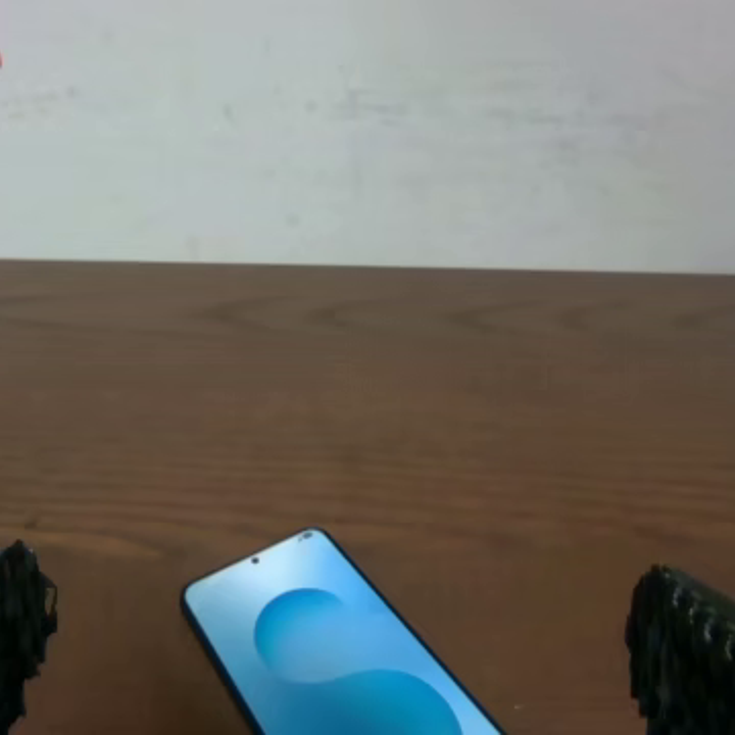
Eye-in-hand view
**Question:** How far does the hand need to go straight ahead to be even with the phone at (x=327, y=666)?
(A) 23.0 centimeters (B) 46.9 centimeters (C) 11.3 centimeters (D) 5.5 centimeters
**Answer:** (C)

